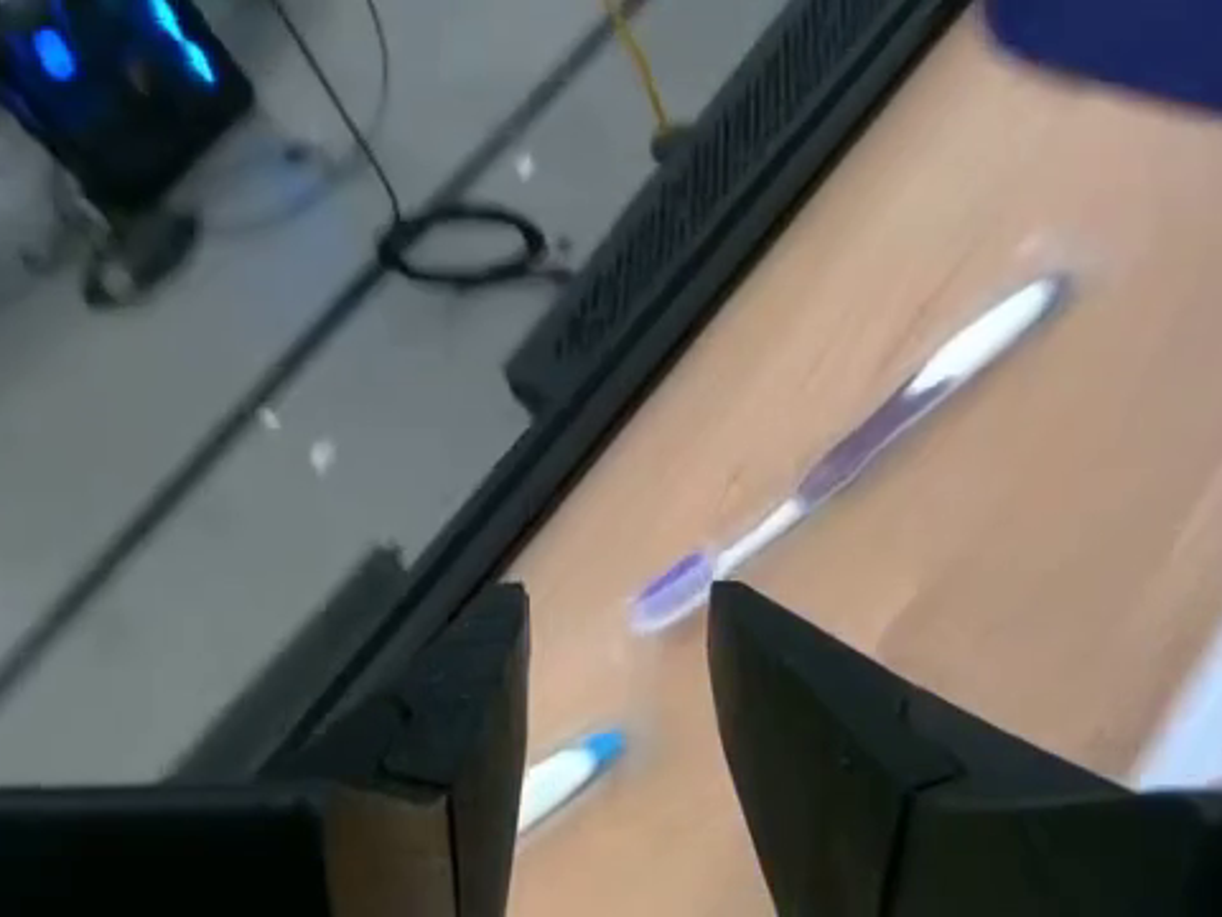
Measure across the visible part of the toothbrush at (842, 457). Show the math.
Real size ≈ 18.2 cm
Opposite edges: (633, 628), (1066, 277)
Size in the image = √((1066 − 633)² + (628 − 277)²) = 557 px
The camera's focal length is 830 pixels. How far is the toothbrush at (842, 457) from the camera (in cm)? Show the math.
Depth = focal length × real size ÷ size in the image = 830 × 18.2 ÷ 557 = 27.1 cm
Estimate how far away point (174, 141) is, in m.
2.08
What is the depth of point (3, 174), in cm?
239.7
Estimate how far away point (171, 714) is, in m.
1.34
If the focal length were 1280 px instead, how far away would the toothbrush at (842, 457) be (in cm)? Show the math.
Depth = focal length × real size ÷ size in the image = 1280 × 18.2 ÷ 557 = 41.8 cm
